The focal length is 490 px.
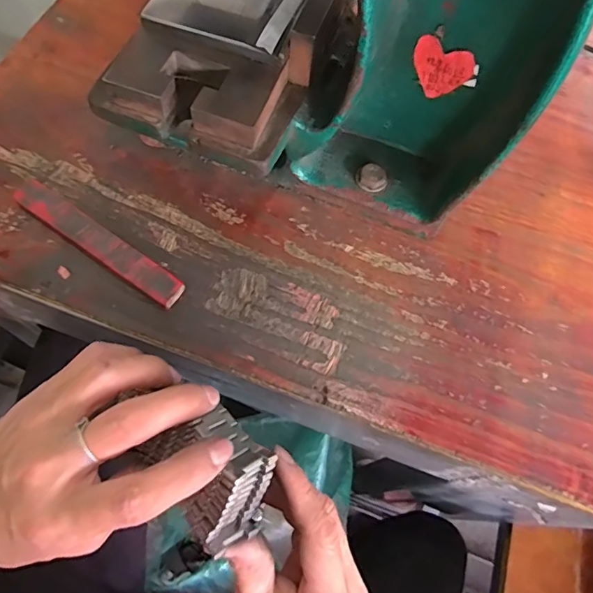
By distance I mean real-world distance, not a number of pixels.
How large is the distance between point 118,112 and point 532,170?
336 mm

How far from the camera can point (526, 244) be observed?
388mm

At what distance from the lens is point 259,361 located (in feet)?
1.109

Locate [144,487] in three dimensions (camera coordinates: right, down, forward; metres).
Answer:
(-0.057, 0.071, 0.192)

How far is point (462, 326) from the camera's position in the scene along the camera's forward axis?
0.359 metres

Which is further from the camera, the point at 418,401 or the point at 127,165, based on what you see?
the point at 127,165

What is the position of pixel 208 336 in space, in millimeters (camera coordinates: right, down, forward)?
(-61, 27, 344)

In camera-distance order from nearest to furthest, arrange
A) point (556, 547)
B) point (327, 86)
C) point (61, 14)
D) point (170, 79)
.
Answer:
point (170, 79)
point (327, 86)
point (61, 14)
point (556, 547)

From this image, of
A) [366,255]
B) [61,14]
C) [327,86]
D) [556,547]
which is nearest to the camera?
[327,86]

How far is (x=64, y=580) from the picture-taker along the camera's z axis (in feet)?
1.478

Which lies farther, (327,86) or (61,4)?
(61,4)

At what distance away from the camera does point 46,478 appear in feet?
0.660

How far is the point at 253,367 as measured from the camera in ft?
1.103

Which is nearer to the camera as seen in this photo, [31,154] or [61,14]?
[31,154]

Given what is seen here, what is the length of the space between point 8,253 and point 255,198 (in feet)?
0.619

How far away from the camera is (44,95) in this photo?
41.6 centimetres

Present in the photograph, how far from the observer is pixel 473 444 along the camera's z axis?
32.6 cm

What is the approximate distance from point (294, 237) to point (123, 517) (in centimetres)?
23.5

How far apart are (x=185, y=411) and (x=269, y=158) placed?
6.54 inches

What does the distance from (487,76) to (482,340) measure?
0.587 feet

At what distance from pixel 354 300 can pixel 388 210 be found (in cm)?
7.5

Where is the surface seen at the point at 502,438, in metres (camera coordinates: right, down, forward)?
(0.133, 0.091, 0.330)

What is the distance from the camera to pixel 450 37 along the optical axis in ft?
0.946
